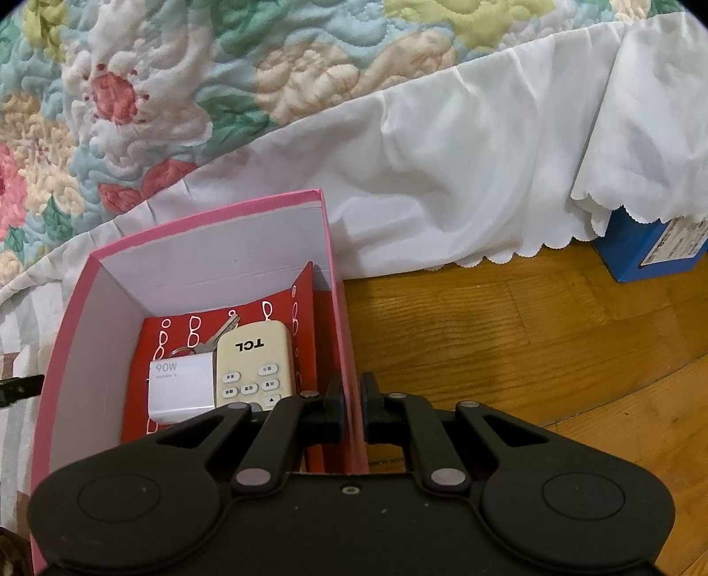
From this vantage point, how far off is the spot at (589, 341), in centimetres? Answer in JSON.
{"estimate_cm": 24.4}
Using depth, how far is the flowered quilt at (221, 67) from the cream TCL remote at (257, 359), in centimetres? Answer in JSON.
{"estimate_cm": 19.2}
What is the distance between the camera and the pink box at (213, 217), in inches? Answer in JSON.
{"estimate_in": 8.6}
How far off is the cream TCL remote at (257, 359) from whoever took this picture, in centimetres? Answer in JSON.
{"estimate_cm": 22.0}
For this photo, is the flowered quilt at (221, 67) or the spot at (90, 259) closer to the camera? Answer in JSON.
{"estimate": "flowered quilt at (221, 67)"}
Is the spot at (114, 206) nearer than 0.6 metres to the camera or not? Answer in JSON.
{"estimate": true}
